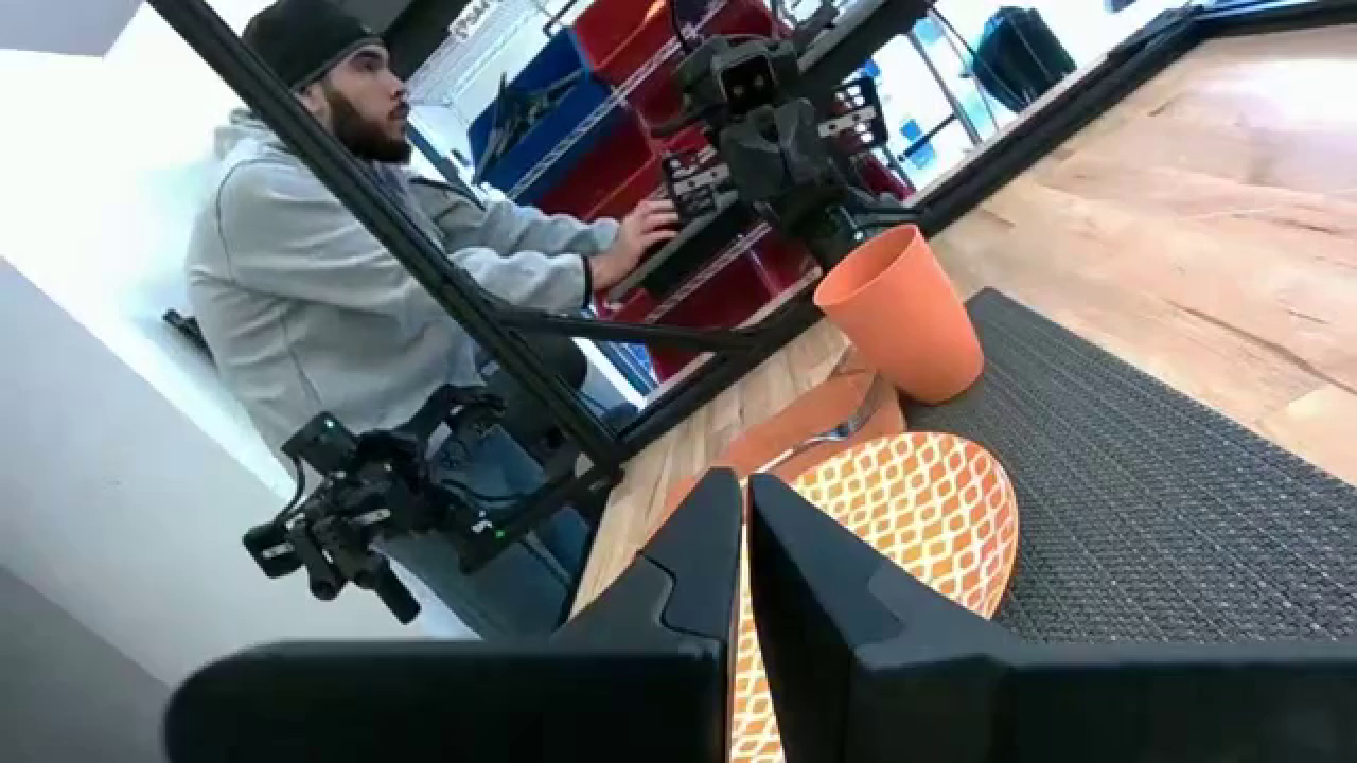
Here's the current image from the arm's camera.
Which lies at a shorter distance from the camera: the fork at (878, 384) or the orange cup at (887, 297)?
The orange cup.

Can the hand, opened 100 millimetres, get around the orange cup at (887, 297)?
Yep.

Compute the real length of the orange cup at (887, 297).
115 millimetres.

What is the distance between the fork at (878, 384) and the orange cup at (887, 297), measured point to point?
99 millimetres.

